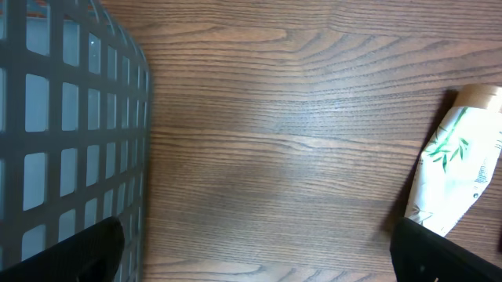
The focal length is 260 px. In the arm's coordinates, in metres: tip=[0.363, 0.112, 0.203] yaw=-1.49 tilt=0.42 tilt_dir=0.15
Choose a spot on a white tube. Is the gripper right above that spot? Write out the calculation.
White tube: pixel (459, 156)
Where the gripper would land: (256, 164)
Error right in the image ~ 0.215 m
Error up in the image ~ 0.016 m
Image right, in the arm's axes = (cos(yaw), sin(yaw)) = (cos(-1.49), sin(-1.49)) = (0.081, -0.997)
Image up, in the arm's axes = (-sin(yaw), cos(yaw)) = (0.997, 0.081)
Move = error right * image right + error up * image up = 0.215 * (0.081, -0.997) + 0.016 * (0.997, 0.081) = (0.033, -0.213) m
New position = tip + move = (0.363, 0.112) + (0.033, -0.213) = (0.396, -0.101) m
Length of the move = sqrt(0.033**2 + (-0.213)**2) = 0.216 m
Lined up (within 0.02 m)? 0.216 >= 0.02, so no
